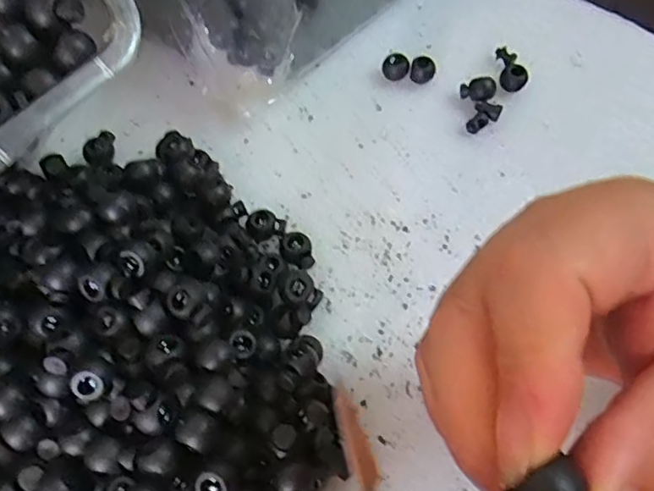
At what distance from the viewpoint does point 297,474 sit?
0.215 m

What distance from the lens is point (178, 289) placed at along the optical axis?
227mm

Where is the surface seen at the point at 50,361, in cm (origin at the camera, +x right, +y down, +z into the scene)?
(-10.1, 4.2, 21.2)

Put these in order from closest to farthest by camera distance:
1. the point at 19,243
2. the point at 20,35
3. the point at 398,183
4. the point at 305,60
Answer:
the point at 20,35
the point at 19,243
the point at 398,183
the point at 305,60

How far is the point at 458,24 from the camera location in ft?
1.195

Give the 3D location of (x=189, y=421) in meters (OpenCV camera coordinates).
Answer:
(-0.049, 0.063, 0.208)

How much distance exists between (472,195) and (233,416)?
0.166 metres

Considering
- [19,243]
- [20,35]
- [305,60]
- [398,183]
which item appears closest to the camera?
[20,35]

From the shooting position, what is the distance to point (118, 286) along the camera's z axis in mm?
223

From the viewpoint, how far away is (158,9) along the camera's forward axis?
1.119ft

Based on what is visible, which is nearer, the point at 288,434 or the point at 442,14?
the point at 288,434

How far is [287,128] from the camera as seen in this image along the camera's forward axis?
324 mm

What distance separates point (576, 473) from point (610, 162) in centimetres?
25.6

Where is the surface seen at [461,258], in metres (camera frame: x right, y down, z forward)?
(0.066, 0.006, 0.285)

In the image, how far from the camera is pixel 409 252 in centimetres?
28.8

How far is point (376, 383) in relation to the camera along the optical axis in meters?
0.256

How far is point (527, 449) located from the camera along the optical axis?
11.5cm

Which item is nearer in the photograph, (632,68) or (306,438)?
(306,438)

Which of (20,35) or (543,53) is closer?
(20,35)

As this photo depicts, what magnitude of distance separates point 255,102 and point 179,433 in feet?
0.612

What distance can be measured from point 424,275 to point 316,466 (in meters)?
0.105

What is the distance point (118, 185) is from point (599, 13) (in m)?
0.310

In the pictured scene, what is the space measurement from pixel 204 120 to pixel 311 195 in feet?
0.248
